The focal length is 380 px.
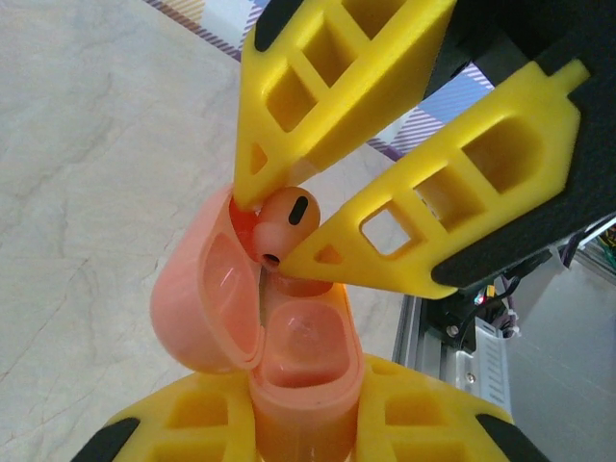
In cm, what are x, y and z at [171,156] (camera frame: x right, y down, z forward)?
(-14.9, -8.7, 43.0)

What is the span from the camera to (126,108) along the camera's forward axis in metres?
0.451

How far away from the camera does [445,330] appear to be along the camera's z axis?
0.423 metres

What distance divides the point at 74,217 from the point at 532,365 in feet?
1.737

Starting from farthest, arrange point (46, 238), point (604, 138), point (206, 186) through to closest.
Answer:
point (206, 186) → point (46, 238) → point (604, 138)

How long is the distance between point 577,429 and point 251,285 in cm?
51.3

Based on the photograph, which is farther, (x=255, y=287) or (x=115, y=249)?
(x=115, y=249)

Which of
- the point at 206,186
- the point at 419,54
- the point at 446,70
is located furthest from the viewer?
the point at 206,186

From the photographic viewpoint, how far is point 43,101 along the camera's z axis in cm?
39.8

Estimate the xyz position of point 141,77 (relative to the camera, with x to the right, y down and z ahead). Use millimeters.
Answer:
(-217, -209, 506)

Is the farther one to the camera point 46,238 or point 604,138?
point 46,238

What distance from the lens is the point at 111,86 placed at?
46.6 centimetres

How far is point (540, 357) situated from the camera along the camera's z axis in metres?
0.476

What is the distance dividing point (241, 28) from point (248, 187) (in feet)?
2.440

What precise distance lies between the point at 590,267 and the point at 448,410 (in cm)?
86.5

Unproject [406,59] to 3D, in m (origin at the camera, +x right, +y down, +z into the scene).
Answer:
(0.019, -0.032, 0.070)

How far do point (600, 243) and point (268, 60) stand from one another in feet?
3.378

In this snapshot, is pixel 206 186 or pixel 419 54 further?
pixel 206 186

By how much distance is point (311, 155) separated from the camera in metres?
0.079

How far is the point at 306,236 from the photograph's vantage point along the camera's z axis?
86mm

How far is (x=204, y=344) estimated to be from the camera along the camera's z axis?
53mm

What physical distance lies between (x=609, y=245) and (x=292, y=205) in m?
1.047

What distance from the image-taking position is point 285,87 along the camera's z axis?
0.077 m
